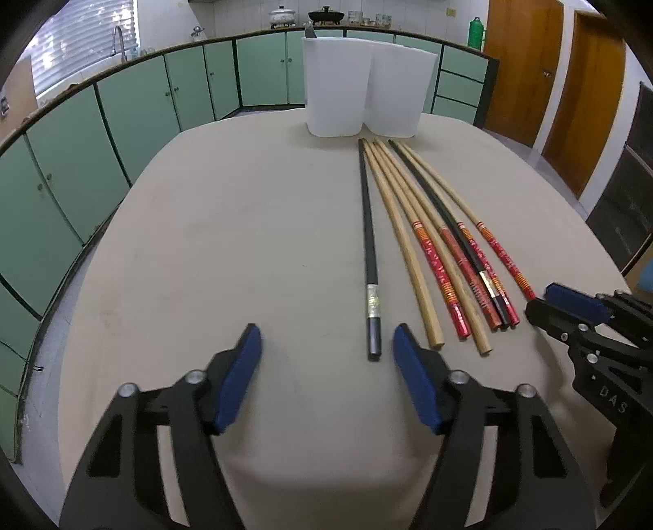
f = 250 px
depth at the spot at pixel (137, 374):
0.098 metres
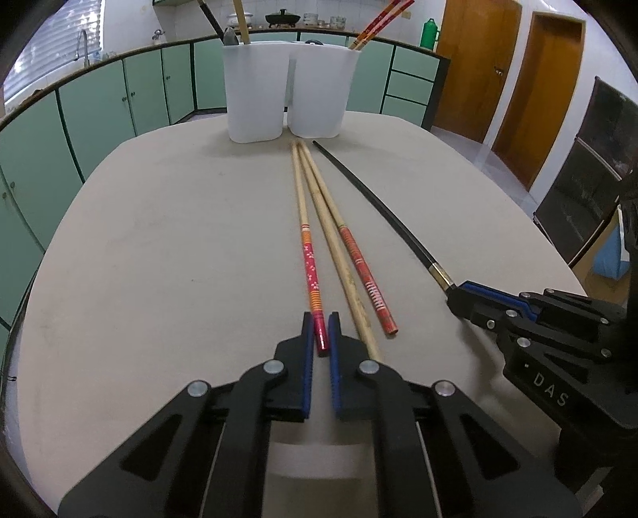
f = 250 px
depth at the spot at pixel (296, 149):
0.240 metres
